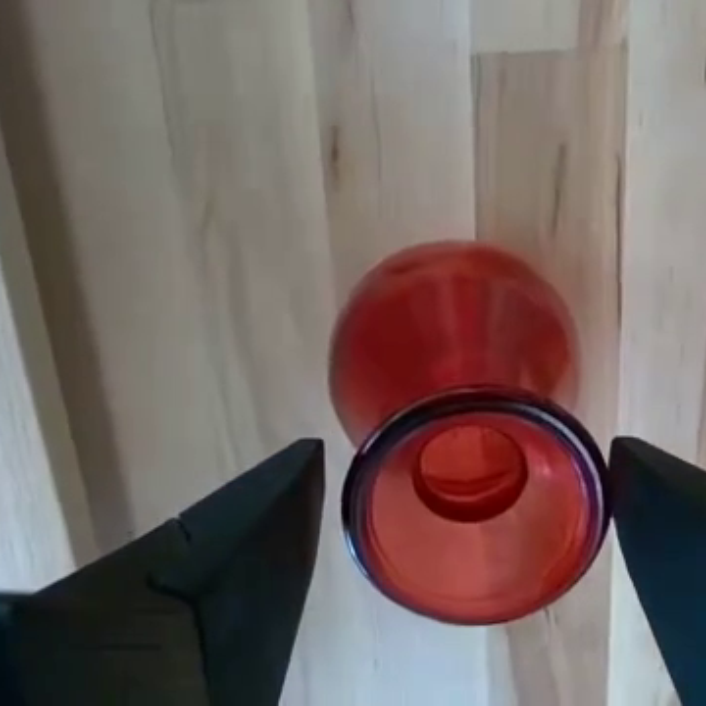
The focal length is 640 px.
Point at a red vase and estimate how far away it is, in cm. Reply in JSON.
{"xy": [477, 518], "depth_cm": 11.2}
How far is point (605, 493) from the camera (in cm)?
10.0
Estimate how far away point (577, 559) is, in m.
0.10
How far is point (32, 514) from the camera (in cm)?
16.6
